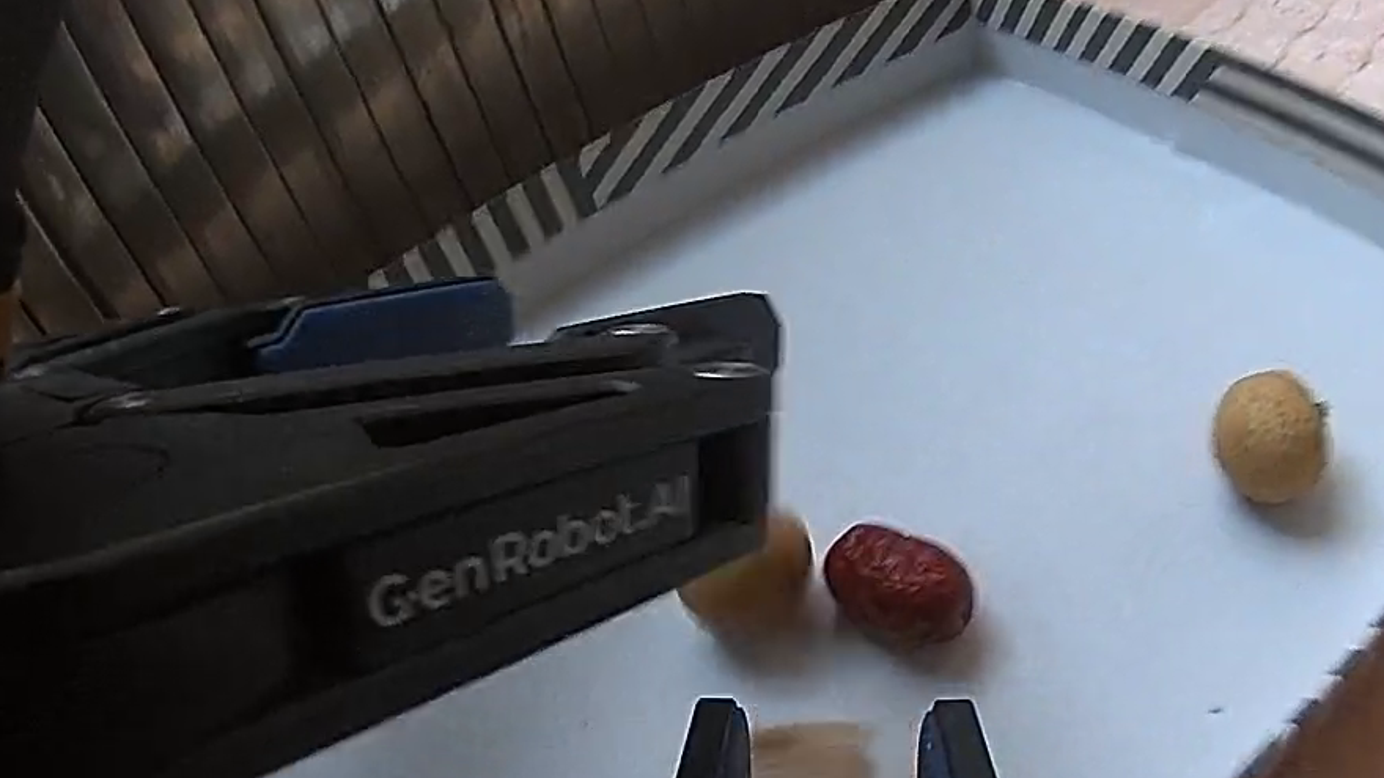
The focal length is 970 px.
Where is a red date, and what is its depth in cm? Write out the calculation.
Pixel: (900, 588)
Endpoints: (824, 567), (973, 612)
Apparent size = √((973 - 824)² + (612 - 567)²) = 156 px
Real size ≈ 2.7 cm
Distance = focal length × real size / apparent size = 970 × 2.7 / 156 = 16.8 cm
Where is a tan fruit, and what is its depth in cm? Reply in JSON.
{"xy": [1266, 431], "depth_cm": 16.0}
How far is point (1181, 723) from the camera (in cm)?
15.0
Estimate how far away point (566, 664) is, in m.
0.186
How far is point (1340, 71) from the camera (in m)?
0.277
